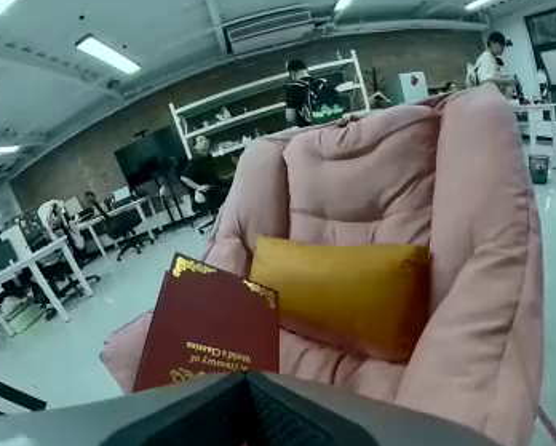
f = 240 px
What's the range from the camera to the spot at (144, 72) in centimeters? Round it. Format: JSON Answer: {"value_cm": 345}
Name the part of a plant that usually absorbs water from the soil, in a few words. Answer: The roots
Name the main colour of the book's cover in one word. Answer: Maroon
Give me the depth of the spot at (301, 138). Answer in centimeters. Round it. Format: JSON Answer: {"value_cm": 61}
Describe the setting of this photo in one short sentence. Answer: It is an open indoor workspace with desks, shelves and people in the background.
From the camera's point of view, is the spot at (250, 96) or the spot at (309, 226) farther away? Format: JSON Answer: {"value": "spot at (250, 96)"}
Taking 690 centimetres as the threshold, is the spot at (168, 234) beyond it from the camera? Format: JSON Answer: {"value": false}
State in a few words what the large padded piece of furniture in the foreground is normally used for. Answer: Sitting and relaxing
